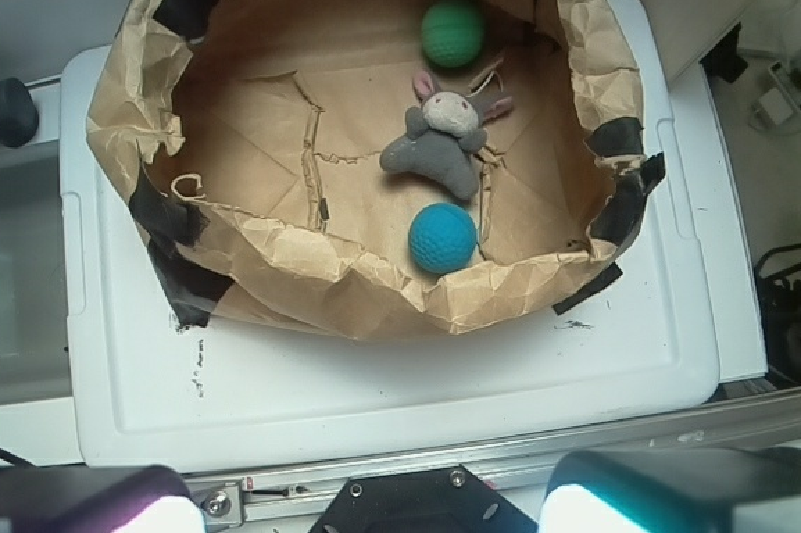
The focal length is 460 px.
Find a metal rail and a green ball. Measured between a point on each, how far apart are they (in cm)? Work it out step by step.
Metal rail: at (490, 462), depth ≈ 27.9 cm
Green ball: at (453, 34), depth ≈ 28.3 cm
Difference across the image ≈ 27.2 cm
Depth difference = 28.3 - 27.9 = 0.4 cm
Total distance = √(difference across the image² + depth difference²) = √(27.2² + 0.4²) = 27.2 cm
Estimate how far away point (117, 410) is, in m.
0.293
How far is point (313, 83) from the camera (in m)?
0.304
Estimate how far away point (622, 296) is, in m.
0.287
